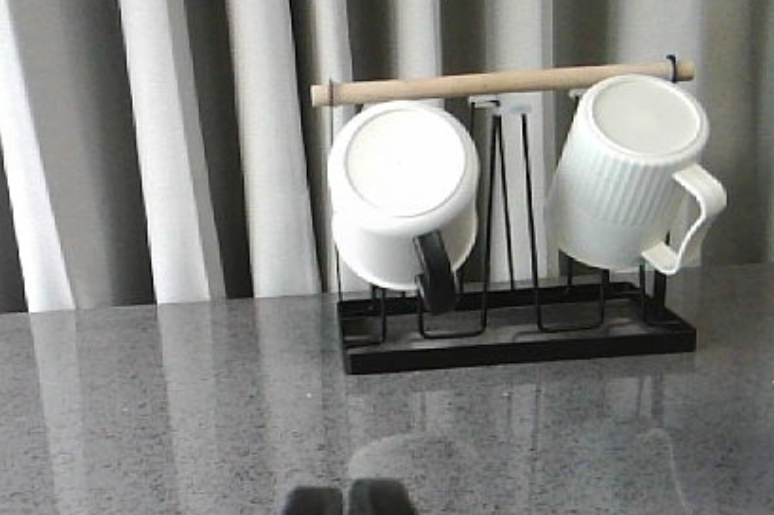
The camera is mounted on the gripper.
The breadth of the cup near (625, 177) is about 4.0 inches.
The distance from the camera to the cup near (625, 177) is 21.4 inches.
